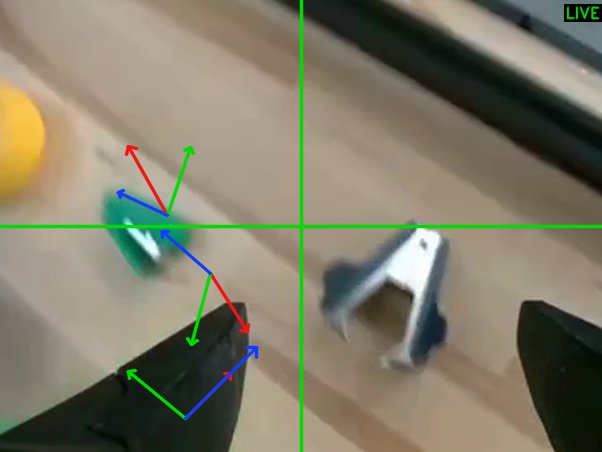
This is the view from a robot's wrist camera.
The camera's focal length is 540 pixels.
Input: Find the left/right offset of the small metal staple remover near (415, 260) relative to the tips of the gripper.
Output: 0.020 m to the right
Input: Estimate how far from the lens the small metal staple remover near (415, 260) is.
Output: Approximately 0.211 m
